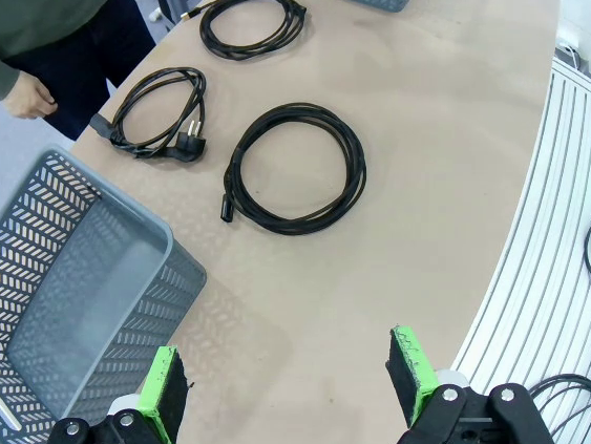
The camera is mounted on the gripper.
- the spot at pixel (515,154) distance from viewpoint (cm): 44.3
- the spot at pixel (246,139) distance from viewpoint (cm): 45.8
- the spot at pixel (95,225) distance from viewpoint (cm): 45.2
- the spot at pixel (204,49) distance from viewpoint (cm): 53.9
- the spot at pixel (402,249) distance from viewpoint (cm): 41.2
